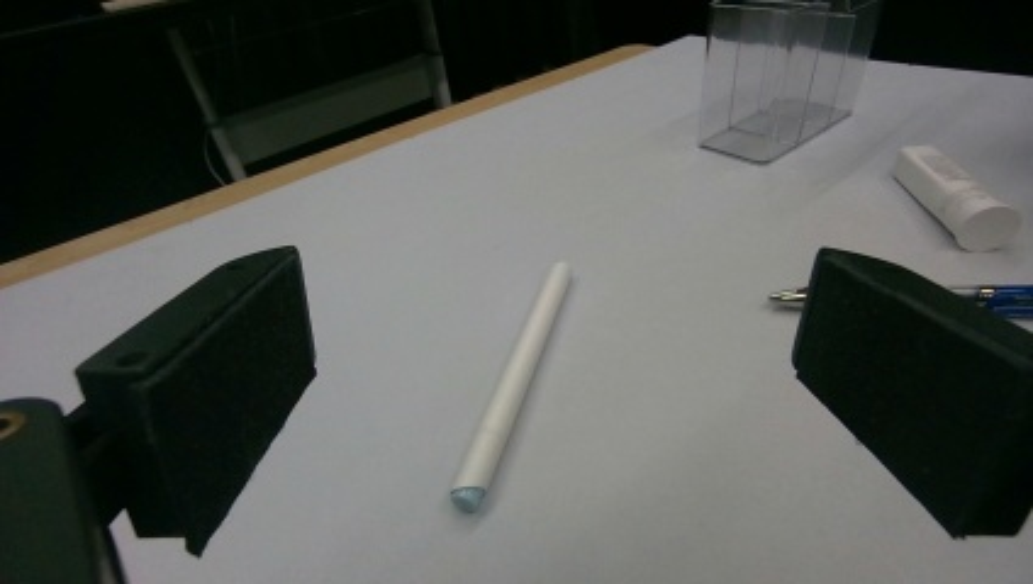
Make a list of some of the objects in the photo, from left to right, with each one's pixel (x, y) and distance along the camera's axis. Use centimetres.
1. white pen: [481, 461]; 20.1 cm
2. clear plastic container: [778, 76]; 35.2 cm
3. white plastic bottle: [975, 220]; 26.6 cm
4. blue pen: [1004, 300]; 23.7 cm

